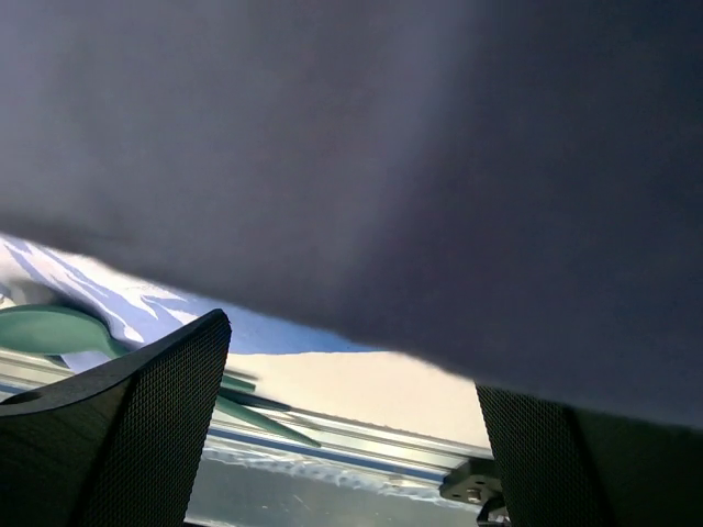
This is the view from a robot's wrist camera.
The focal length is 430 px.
Tell me the distance from the camera to the spot at pixel x=431, y=369. I need it in m. Return JSON. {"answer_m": 0.182}
Is the spot at pixel x=332, y=342 further back in the scene than the spot at pixel x=230, y=205? Return JSON. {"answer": true}
Which one's nearer, the spot at pixel x=436, y=396 or the spot at pixel x=380, y=336? Return JSON. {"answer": "spot at pixel x=380, y=336"}
What's the camera depth reading for the spot at pixel x=415, y=336? I need it in m. Return JSON. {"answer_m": 0.165}
how far is the spot at pixel x=230, y=205 from the spot at pixel x=380, y=336 in real life
I need it in m. Return JSON. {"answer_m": 0.078}
